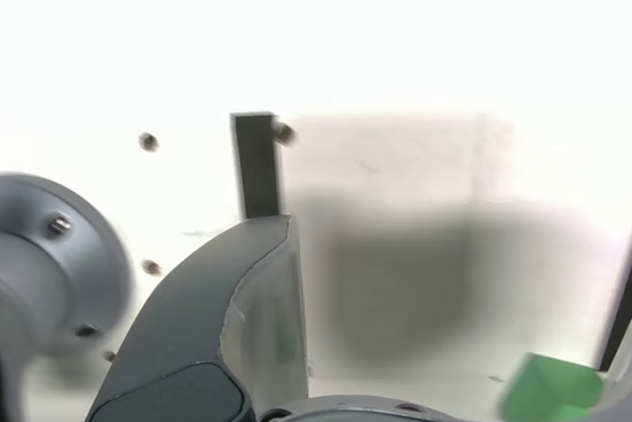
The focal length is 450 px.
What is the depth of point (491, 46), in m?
0.182
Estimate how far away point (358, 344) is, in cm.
25.2
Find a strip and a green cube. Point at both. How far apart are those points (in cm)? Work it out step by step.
Strip: pixel (255, 163), depth ≈ 21.0 cm
Green cube: pixel (547, 389), depth ≈ 22.6 cm
Gap across the image ≈ 18.5 cm
Depth gap = 22.6 - 21.0 = 1.6 cm
Distance = √(gap across the image² + depth gap²) = √(18.5² + 1.6²) = 18.6 cm
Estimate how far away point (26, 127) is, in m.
0.209
